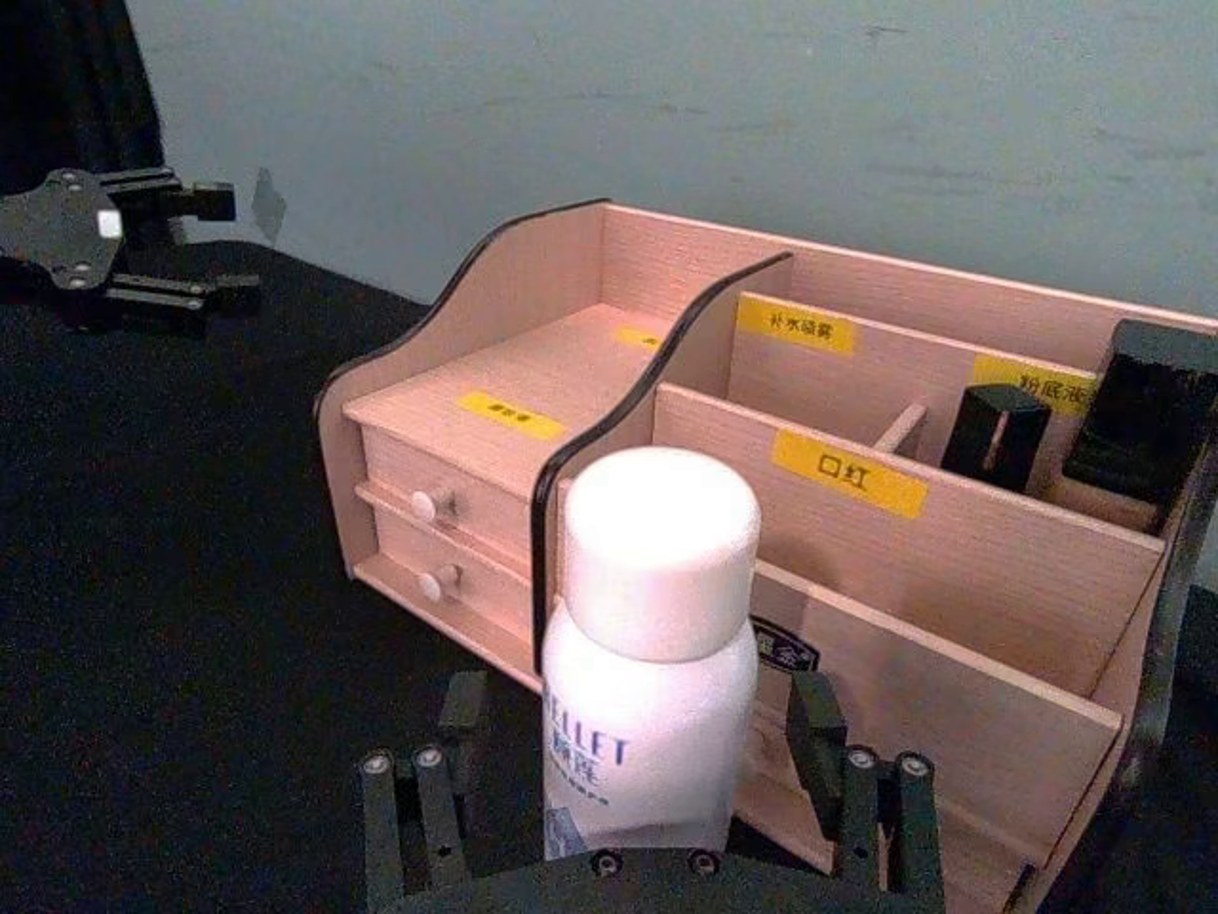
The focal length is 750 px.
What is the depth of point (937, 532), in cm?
22.8
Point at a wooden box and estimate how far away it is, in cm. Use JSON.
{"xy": [992, 627], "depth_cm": 23.0}
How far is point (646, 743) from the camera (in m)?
0.137
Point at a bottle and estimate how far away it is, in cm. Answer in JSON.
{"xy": [649, 652], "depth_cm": 13.2}
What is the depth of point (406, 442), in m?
0.281
